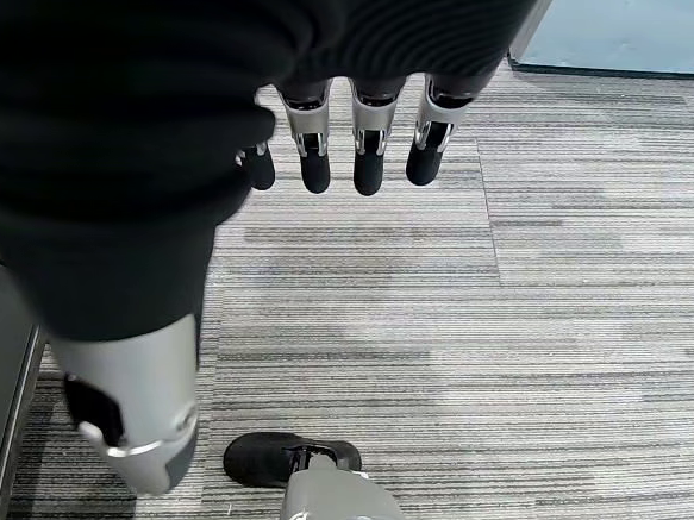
1. How much farther into the scene does pixel (227, 440) lie than pixel (197, 219) (millimeters)? Leave out the unit.
472
2. How long would a straight line from pixel (197, 219) to pixel (288, 255) be (millimeters)? Leave out the unit.
579
3. Which one is closer up, pixel (288, 255) or pixel (205, 213)?
pixel (205, 213)
4. Quick one: depth of pixel (375, 459) (millimeters)? Leave out the unit.
534
5. What is the depth value of pixel (357, 451) (millimeters)? Leave out the unit.
511
